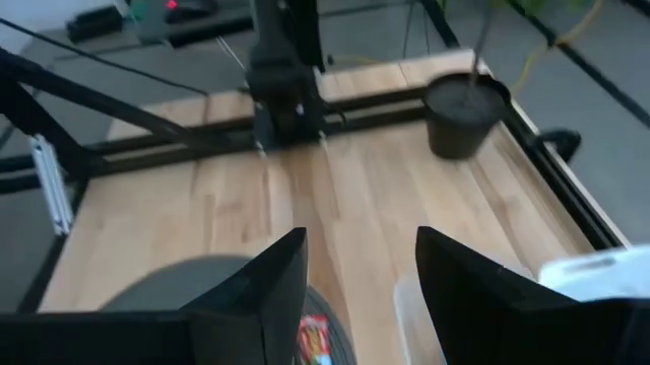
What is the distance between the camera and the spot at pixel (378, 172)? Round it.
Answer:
about 20 inches
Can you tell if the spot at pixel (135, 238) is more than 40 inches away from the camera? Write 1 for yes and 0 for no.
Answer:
0
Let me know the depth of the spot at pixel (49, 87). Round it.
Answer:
about 17 inches
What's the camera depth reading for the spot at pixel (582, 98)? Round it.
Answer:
about 69 inches
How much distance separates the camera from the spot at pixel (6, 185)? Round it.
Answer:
about 22 inches
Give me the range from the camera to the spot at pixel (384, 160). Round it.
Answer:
about 21 inches
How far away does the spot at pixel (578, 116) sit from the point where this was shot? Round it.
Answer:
about 66 inches
